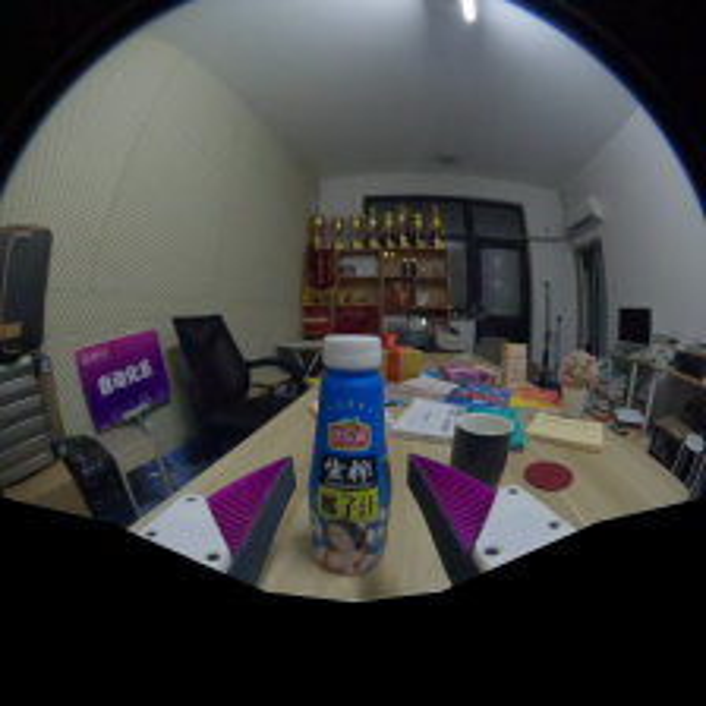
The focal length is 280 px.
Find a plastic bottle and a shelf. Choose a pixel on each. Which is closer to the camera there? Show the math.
Plastic bottle: at (354, 468), depth ≈ 17.8 cm
Shelf: at (379, 269), depth ≈ 314.8 cm
Compare the depths: 17.8 < 314.8
Closer to the camera: plastic bottle
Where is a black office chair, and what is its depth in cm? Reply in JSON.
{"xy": [222, 373], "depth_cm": 140.9}
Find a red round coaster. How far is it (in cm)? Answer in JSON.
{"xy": [549, 474], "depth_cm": 31.4}
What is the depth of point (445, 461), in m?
0.405
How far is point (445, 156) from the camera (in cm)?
255.3
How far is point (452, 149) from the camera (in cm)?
239.2
